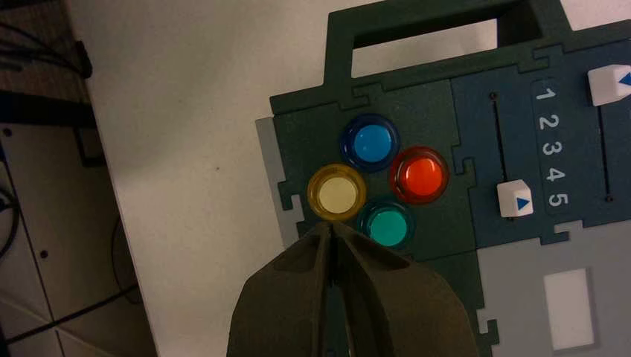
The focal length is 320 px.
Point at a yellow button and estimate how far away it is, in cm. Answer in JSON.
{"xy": [336, 192], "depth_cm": 17.3}
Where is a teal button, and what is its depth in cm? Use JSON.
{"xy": [387, 226], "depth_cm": 17.3}
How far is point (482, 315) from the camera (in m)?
0.188
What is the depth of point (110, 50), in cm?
25.8
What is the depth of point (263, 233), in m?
0.273
